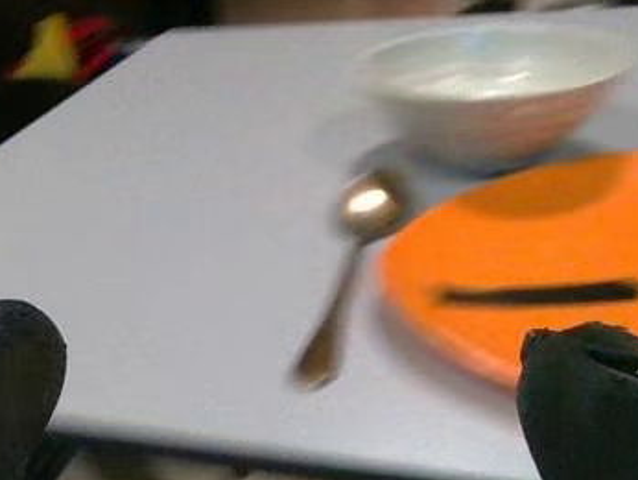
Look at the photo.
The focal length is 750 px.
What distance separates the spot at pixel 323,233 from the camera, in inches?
17.2 in
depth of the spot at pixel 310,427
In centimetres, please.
29.9 cm
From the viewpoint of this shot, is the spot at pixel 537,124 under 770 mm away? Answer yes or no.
yes
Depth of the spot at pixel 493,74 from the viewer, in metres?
0.545 m
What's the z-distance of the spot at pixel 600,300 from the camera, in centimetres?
35.5 cm
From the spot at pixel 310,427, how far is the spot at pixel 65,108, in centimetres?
51.7 cm
